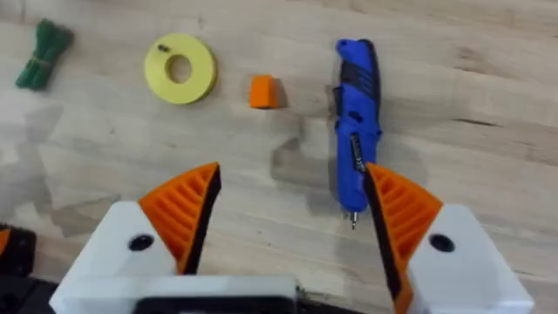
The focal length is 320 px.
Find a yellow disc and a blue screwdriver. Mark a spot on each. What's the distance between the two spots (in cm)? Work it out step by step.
Yellow disc: at (175, 44), depth ~ 40.3 cm
Blue screwdriver: at (357, 92), depth ~ 36.9 cm
Offset across the image ~ 23.2 cm
Depth offset = 40.3 - 36.9 = 3.4 cm
Straight-line distance = sqrt(offset across the image**2 + depth offset**2) = sqrt(23.2**2 + 3.4**2) = 23.4 cm
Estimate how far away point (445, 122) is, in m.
0.40
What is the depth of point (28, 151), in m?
0.45
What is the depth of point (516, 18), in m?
0.38
